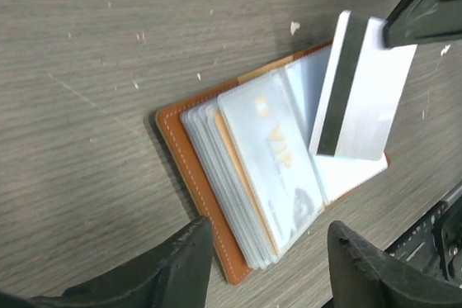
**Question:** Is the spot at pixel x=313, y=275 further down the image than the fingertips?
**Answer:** yes

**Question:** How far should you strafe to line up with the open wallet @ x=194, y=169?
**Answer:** left: 3.7 centimetres

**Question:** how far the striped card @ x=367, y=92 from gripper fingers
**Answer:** 12.1 centimetres

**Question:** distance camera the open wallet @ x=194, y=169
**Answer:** 17.6 centimetres

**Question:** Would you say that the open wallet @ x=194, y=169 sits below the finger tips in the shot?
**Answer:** no

